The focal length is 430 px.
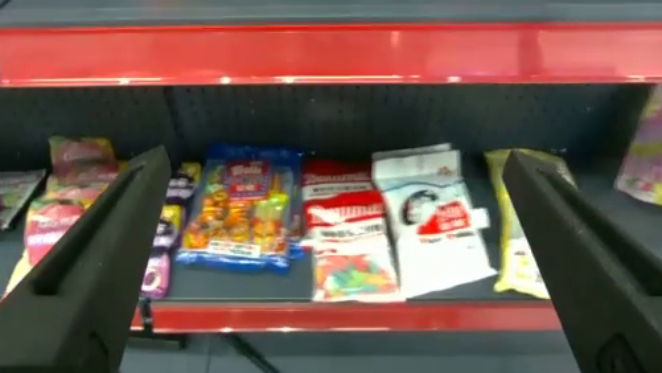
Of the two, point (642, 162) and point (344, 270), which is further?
point (642, 162)

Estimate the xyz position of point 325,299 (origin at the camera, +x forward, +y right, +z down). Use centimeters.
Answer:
(60.4, -0.8, 15.7)

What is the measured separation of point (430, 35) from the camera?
30.3 cm

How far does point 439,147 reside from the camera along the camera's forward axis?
2.541 ft

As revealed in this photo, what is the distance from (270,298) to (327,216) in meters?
0.144

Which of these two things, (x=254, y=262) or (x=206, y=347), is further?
(x=206, y=347)

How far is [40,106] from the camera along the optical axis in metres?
0.709

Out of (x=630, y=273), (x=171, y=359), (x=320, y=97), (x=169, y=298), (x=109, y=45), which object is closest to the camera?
(x=630, y=273)

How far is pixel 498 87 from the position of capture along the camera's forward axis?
0.708 m

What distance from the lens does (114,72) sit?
303mm

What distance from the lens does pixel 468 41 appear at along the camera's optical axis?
306 mm

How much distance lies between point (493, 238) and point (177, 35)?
55.3 cm

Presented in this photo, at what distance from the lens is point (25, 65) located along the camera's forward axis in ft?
0.986

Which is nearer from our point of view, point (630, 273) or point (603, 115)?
point (630, 273)

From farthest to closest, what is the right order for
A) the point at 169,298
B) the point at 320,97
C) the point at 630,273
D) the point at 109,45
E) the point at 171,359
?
the point at 171,359, the point at 320,97, the point at 169,298, the point at 109,45, the point at 630,273

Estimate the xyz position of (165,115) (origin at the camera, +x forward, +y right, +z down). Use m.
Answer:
(0.721, -0.280, -0.119)

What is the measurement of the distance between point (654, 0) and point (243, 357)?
90.3 centimetres

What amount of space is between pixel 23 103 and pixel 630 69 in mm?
830

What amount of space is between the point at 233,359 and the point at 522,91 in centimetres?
77.1

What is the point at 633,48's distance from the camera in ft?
1.017

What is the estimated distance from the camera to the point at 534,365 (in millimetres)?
946

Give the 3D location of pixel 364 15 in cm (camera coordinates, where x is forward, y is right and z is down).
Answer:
(30.1, 2.2, -11.8)

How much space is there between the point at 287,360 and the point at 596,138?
740mm
